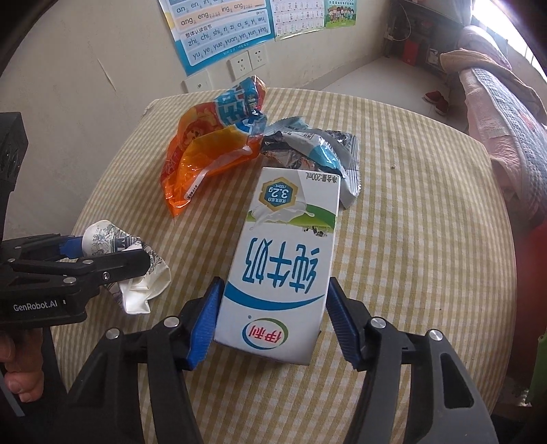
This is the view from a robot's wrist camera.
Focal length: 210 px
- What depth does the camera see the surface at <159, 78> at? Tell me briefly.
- The camera depth at the surface at <159, 78> is 38.6 centimeters.
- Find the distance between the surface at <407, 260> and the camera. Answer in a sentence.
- From where the picture was taken, the surface at <407, 260> is about 13.1 centimeters away.
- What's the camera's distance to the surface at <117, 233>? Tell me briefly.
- The depth of the surface at <117, 233> is 12.9 centimeters.
